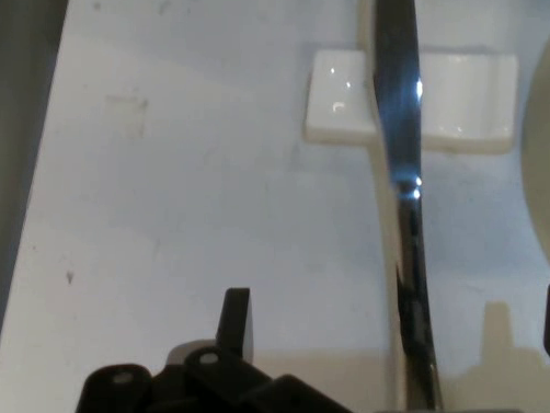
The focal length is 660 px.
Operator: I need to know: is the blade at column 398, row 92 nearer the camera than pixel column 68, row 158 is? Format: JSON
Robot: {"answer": true}
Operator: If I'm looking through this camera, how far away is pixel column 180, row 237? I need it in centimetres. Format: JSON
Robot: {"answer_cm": 26.7}
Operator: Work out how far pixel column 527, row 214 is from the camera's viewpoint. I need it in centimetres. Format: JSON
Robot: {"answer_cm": 23.8}
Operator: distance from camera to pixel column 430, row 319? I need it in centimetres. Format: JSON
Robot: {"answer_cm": 23.5}
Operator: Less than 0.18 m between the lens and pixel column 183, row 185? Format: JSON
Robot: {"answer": false}
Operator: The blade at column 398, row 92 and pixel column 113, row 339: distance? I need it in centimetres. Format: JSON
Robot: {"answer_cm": 14.7}
